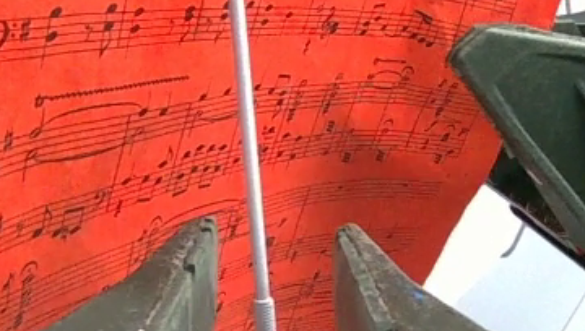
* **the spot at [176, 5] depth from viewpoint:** 13.8 centimetres.
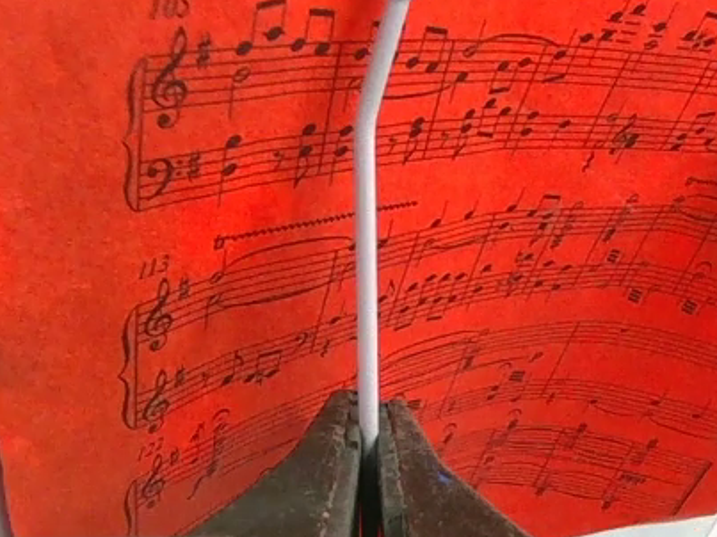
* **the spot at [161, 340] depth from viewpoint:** 12.7 centimetres.
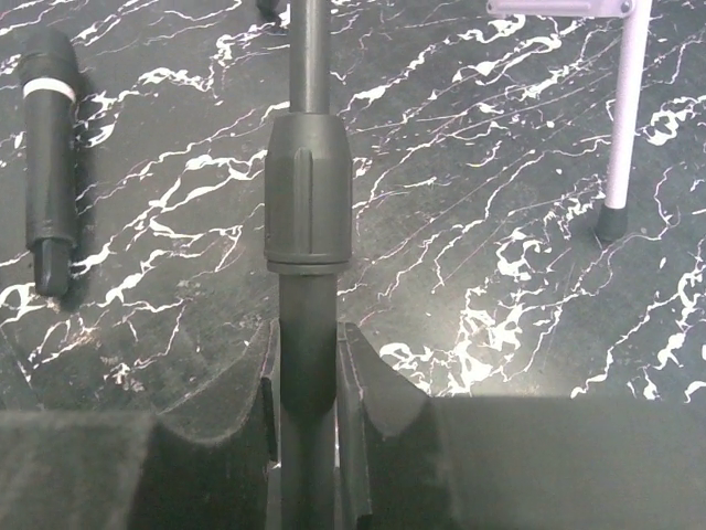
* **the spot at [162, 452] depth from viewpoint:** 3.5 centimetres.
